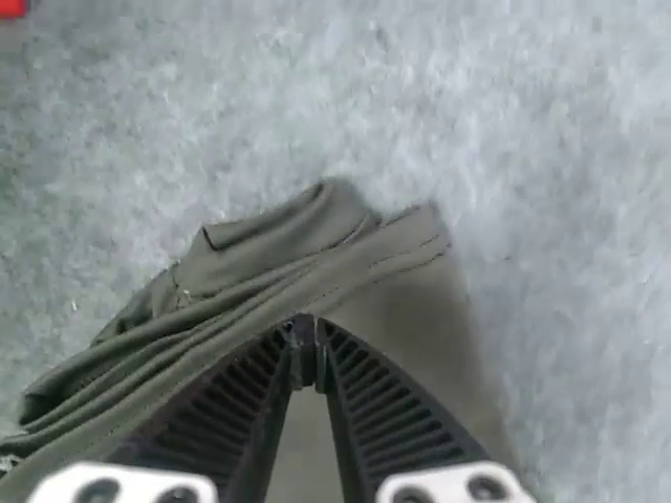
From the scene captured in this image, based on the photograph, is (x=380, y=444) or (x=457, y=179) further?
(x=457, y=179)

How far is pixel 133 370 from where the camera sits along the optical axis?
168mm

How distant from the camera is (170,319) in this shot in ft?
0.54

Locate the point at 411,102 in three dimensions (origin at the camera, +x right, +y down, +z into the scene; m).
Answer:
(0.024, -0.055, 0.173)

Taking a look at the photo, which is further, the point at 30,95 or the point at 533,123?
the point at 533,123

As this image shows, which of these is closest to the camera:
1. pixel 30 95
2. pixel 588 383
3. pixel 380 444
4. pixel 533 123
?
pixel 380 444

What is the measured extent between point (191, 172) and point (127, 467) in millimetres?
115

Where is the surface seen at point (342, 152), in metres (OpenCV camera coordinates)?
(-0.001, -0.037, 0.174)

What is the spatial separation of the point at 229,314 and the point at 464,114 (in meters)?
0.11

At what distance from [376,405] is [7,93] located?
0.16 m

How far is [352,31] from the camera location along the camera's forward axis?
0.542 ft

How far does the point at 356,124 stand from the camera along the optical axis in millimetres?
172

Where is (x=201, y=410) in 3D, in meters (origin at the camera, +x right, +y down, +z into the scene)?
(-0.028, 0.031, 0.093)

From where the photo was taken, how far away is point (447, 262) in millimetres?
181

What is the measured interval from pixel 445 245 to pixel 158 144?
110mm

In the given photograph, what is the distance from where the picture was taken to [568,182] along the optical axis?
18.8 cm

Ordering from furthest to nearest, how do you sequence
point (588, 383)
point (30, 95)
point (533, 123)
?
point (588, 383) → point (533, 123) → point (30, 95)

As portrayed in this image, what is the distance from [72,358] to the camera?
172 mm

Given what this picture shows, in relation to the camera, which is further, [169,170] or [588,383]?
[588,383]

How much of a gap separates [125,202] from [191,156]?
1.13 inches

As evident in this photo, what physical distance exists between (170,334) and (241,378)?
0.08m

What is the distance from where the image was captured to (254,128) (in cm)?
16.8

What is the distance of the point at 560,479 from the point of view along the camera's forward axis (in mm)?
223
